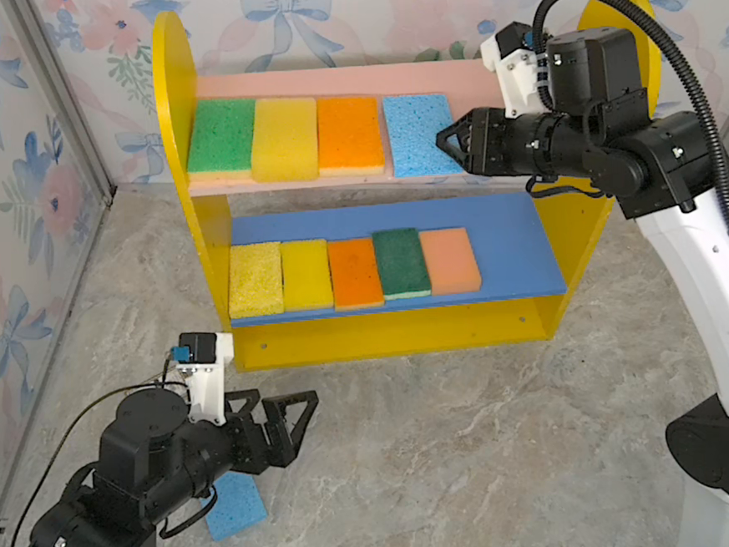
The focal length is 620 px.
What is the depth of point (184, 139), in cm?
68.3
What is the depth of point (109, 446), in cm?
49.6
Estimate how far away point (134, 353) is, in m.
1.000
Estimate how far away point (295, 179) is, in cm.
67.0
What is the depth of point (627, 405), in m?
0.947
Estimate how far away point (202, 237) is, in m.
0.724
